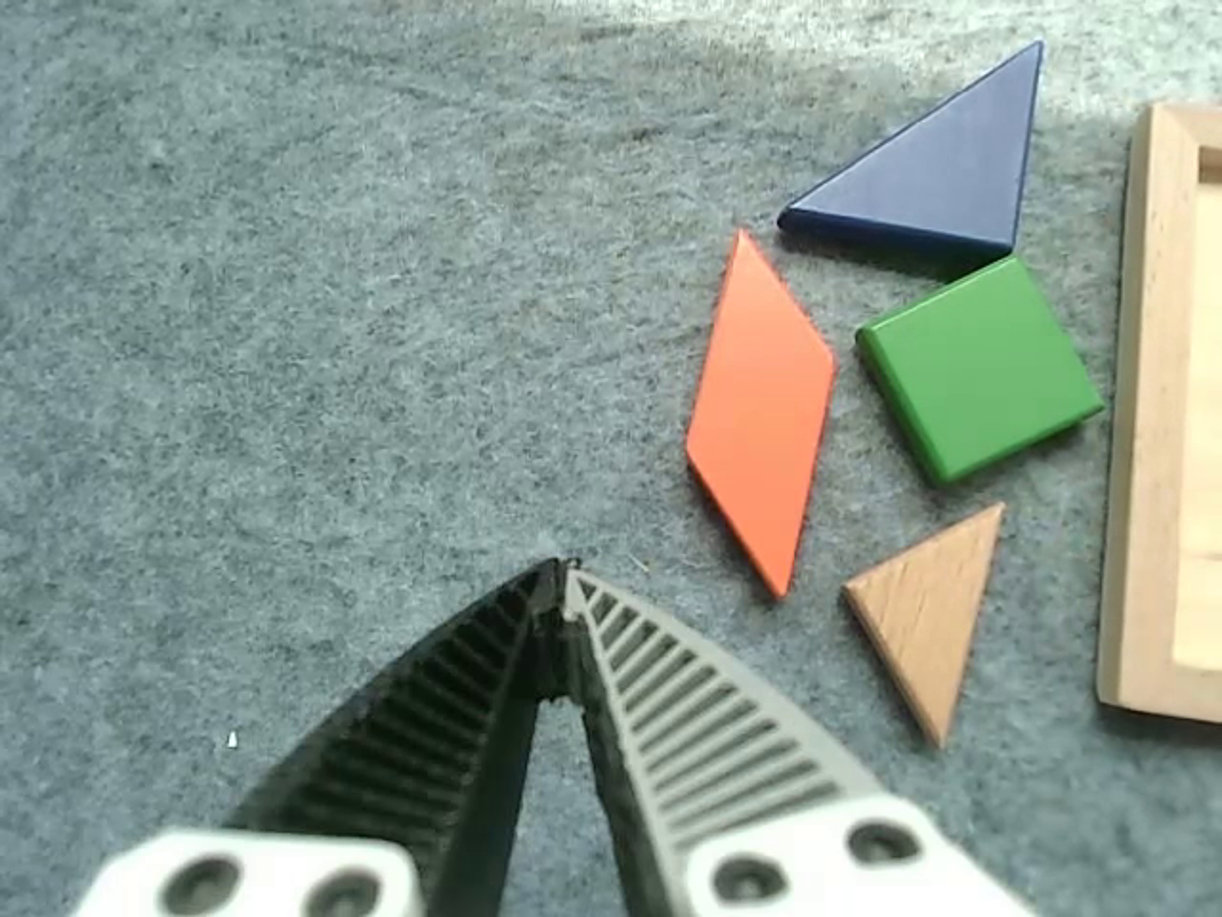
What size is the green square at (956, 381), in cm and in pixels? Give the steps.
Actual size ≈ 3.5 cm
Edges: (895, 412), (1060, 329)
Apparent size = √((1060 − 895)² + (412 − 329)²) = 185 px
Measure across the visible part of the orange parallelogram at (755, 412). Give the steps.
Actual size ≈ 2.5 cm
Edges: (696, 400), (821, 427)
Apparent size = √((821 − 696)² + (427 − 400)²) = 128 px
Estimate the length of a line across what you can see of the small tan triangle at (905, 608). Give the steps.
Actual size ≈ 2.4 cm
Edges: (847, 594), (975, 625)
Apparent size = √((975 − 847)² + (625 − 594)²) = 132 px
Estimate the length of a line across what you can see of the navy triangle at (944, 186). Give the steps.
Actual size ≈ 3.2 cm
Edges: (906, 128), (992, 259)
Apparent size = √((992 − 906)² + (259 − 128)²) = 157 px
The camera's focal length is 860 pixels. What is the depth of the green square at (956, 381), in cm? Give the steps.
Depth = focal length × actual size ÷ apparent size = 860 × 3.5 ÷ 185 = 16.3 cm
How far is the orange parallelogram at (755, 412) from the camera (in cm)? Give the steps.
Depth = focal length × actual size ÷ apparent size = 860 × 2.5 ÷ 128 = 16.8 cm
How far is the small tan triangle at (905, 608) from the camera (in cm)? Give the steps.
Depth = focal length × actual size ÷ apparent size = 860 × 2.4 ÷ 132 = 15.6 cm
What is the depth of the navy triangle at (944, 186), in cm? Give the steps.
Depth = focal length × actual size ÷ apparent size = 860 × 3.2 ÷ 157 = 17.5 cm
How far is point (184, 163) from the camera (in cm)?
20.0
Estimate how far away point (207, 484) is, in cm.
18.7
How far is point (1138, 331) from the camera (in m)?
0.171
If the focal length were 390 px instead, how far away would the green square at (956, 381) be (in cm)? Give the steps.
Depth = focal length × actual size ÷ apparent size = 390 × 3.5 ÷ 185 = 7.4 cm
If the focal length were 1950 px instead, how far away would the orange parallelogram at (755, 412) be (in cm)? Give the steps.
Depth = focal length × actual size ÷ apparent size = 1950 × 2.5 ÷ 128 = 38.1 cm
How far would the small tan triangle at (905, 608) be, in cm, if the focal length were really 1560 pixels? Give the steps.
Depth = focal length × actual size ÷ apparent size = 1560 × 2.4 ÷ 132 = 28.4 cm
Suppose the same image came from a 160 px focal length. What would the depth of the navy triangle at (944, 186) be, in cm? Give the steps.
Depth = focal length × actual size ÷ apparent size = 160 × 3.2 ÷ 157 = 3.3 cm
